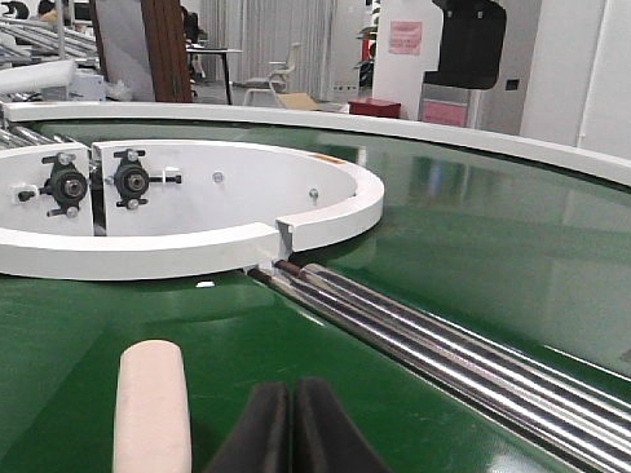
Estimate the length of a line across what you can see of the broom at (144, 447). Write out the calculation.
Real span ≈ 4.0 cm
Opposite edges: (113, 447), (190, 447)
Span in pixels = 190 − 113 = 77 px
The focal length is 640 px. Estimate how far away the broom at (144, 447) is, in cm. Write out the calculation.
Distance = focal length × real span / span in pixels = 640 × 4.0 / 77 = 33.2 cm
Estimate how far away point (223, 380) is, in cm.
48.5
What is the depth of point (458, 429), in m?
0.439
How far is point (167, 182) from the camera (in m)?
1.177
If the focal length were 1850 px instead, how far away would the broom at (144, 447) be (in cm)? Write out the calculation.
Distance = focal length × real span / span in pixels = 1850 × 4.0 / 77 = 96.1 cm
